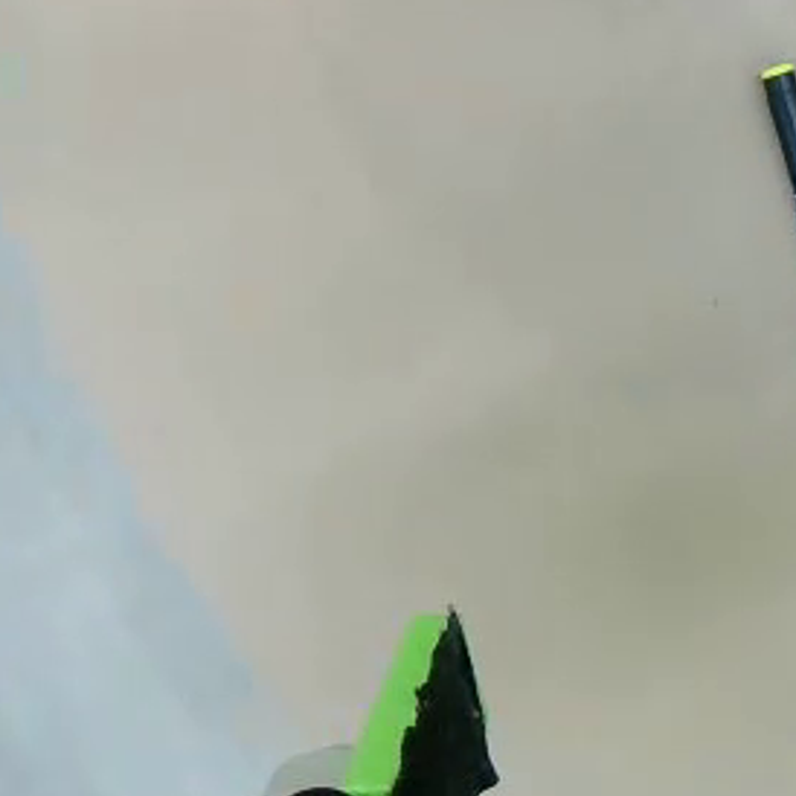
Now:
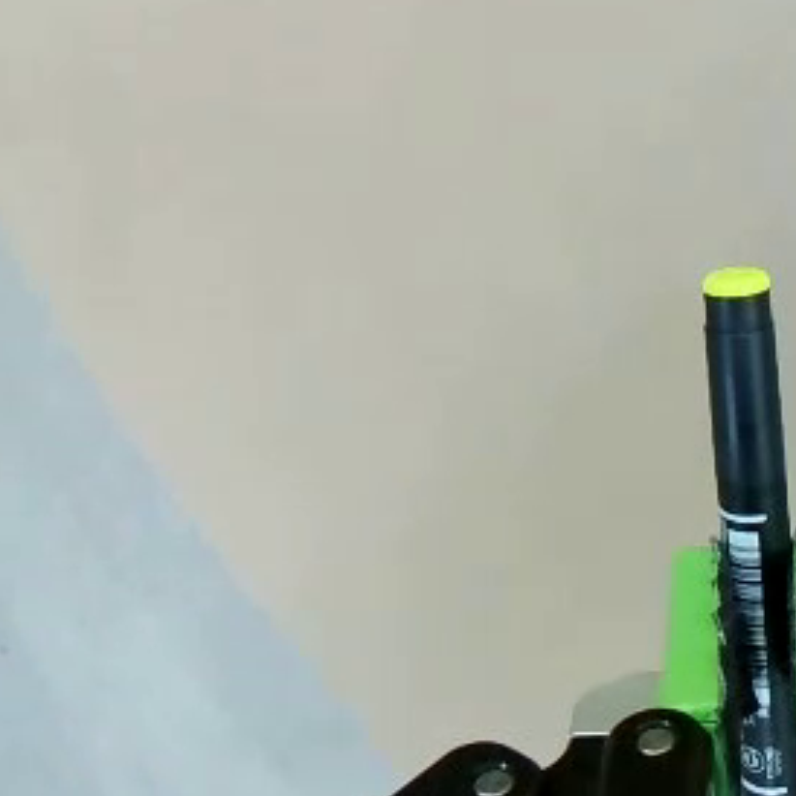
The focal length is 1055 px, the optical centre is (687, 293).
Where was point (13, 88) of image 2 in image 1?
out of view
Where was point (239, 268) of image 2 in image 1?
[232, 55]
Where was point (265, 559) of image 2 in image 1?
[196, 490]
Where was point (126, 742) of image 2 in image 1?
[22, 641]
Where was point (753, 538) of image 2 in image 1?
moved
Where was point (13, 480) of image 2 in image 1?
out of view
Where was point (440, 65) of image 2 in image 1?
out of view
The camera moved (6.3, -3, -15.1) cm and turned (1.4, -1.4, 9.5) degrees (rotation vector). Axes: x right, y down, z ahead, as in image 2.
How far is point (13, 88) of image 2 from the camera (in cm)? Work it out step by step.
In image 1: out of view, so can't triangulate
Estimated depth ≈ 44.3 cm
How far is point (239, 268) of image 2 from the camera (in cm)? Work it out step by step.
In image 1: (232, 55)
Lens distortion: too large to triangulate
Estimated depth ≈ 44.8 cm
